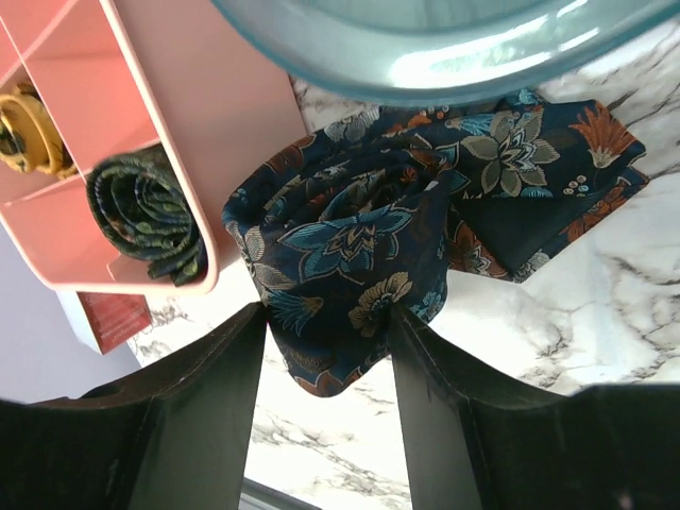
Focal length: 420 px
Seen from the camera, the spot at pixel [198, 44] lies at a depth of 151mm.
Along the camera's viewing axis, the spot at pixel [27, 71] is 205mm out.
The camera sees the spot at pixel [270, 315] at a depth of 138mm.
